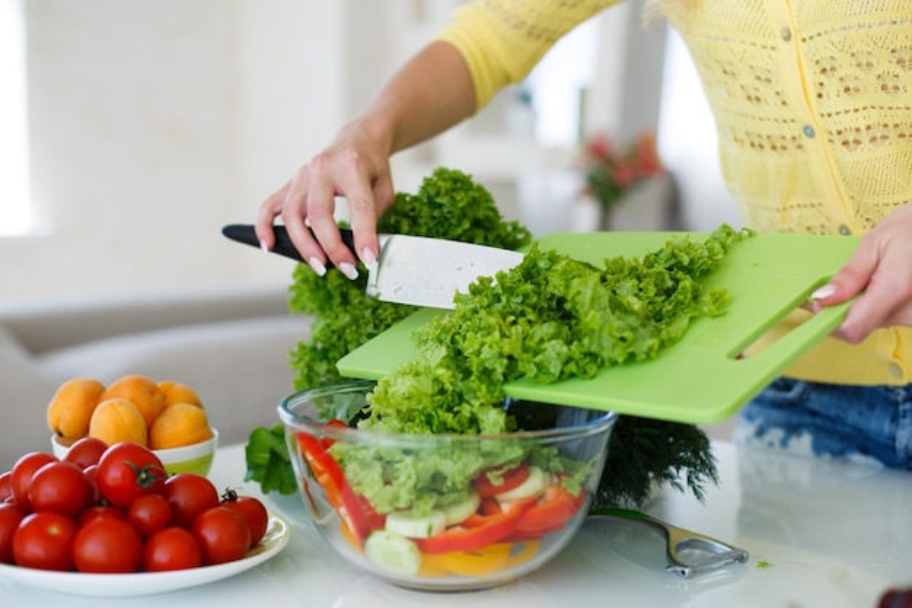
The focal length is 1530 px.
- depth reading for the red bell pepper slice at pixel (472, 532): 1.04 m
- the white bowl at pixel (171, 455) camera range: 1.30 m
- the knife at pixel (408, 266) depth (from camera): 1.26 m
- depth at the glass bowl at pixel (445, 489): 1.04 m
- camera depth of pixel (697, 391): 1.02 m
- depth reading for pixel (836, 85): 1.41 m
